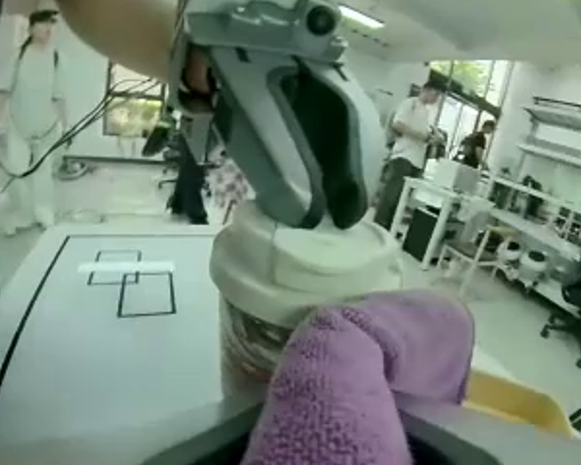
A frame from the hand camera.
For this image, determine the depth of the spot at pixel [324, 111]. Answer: 18.6 cm
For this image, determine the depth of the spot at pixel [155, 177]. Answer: 406.5 cm
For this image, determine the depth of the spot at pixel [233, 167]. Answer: 211.7 cm
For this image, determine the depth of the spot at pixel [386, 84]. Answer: 543.0 cm
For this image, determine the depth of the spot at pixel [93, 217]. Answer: 254.8 cm
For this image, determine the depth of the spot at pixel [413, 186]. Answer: 282.5 cm
